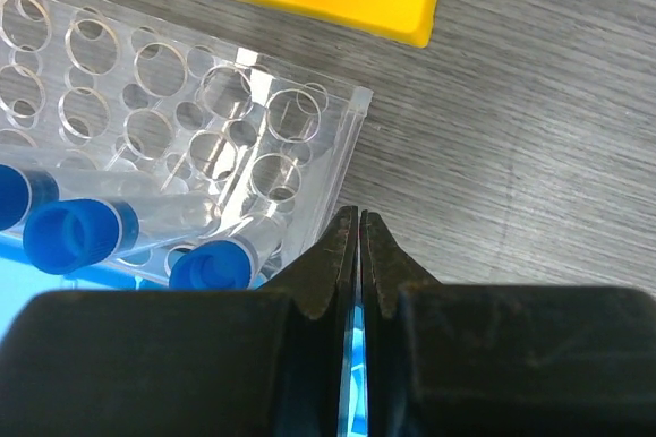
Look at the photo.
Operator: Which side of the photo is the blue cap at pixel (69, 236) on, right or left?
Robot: left
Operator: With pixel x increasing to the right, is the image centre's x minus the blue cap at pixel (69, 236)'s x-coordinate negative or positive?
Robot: positive
